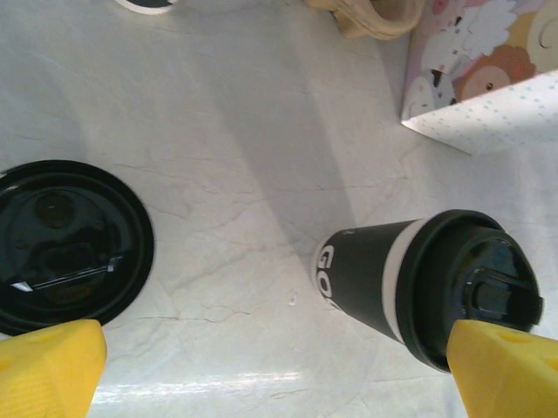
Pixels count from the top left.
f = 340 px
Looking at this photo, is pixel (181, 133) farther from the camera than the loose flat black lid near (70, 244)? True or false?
true
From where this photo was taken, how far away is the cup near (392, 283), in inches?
Roughly 6.9 inches.
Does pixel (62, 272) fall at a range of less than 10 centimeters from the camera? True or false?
false
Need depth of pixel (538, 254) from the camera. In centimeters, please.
Estimated at 41.5 centimeters.
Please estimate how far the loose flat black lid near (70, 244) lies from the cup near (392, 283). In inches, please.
They're about 6.9 inches apart.
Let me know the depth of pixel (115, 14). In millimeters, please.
It's about 220 millimeters away.
